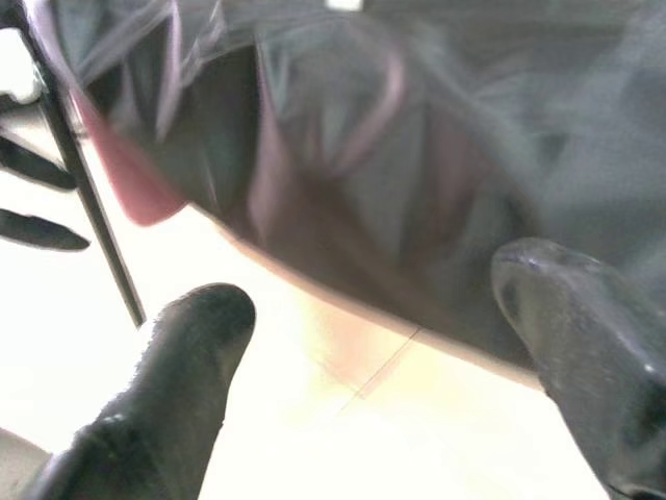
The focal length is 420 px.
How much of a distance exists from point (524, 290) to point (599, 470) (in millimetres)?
32

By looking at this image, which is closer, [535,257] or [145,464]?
[145,464]

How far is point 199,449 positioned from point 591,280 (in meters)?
0.069

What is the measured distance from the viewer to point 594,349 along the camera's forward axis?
69 millimetres

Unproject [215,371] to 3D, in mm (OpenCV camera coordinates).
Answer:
(-21, 23, 75)

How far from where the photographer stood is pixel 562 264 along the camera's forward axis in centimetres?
7.4

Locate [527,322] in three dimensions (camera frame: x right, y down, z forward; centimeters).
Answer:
(3.9, 1.6, 8.4)

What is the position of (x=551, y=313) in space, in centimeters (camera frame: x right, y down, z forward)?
(4.0, 1.3, 7.6)

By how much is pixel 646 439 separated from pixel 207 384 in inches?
2.67

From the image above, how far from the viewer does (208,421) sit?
70 millimetres

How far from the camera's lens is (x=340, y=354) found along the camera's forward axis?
2.575 feet

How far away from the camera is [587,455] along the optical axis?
0.067m

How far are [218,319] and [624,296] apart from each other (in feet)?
0.227

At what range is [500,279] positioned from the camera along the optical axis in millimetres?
99

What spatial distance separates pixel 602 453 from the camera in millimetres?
65

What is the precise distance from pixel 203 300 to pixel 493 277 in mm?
71

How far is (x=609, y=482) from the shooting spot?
0.208ft

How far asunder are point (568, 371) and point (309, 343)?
0.744 metres

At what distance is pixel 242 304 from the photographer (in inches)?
3.66
